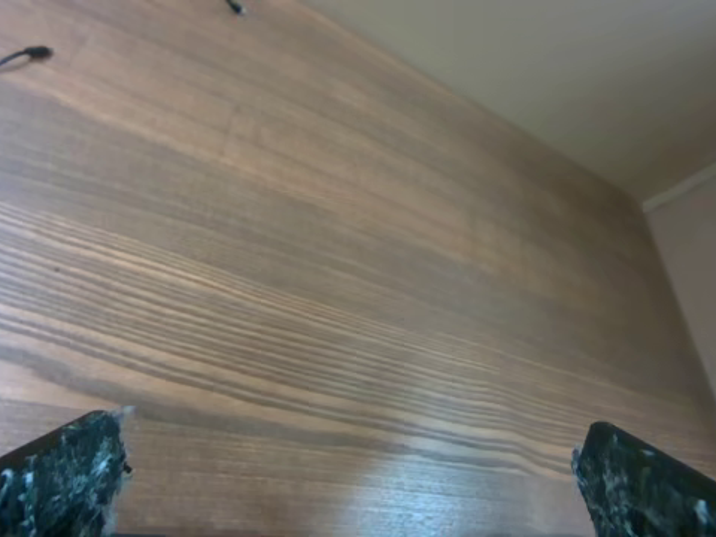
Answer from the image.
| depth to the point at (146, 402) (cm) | 37.7 |
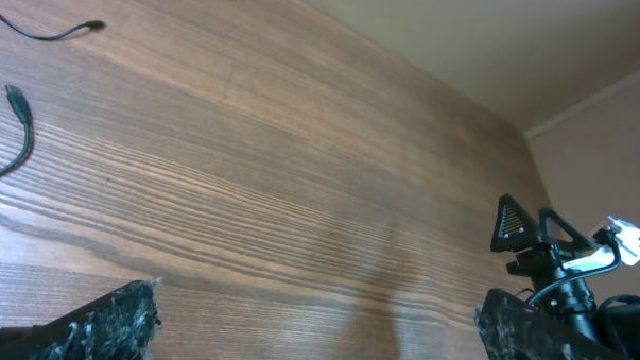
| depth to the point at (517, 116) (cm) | 106.2 |
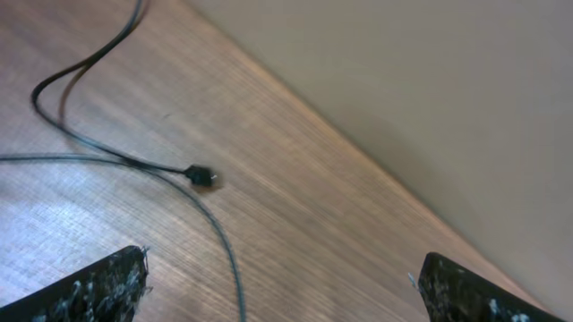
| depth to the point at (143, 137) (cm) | 22.0 |
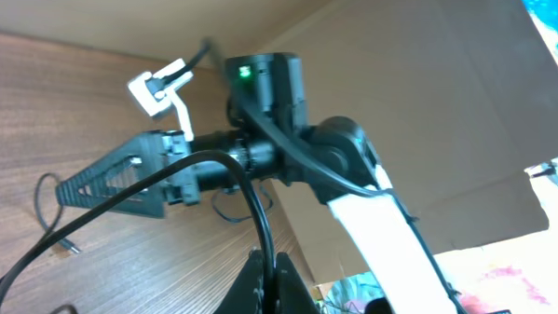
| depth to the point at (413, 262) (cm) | 29.9 |
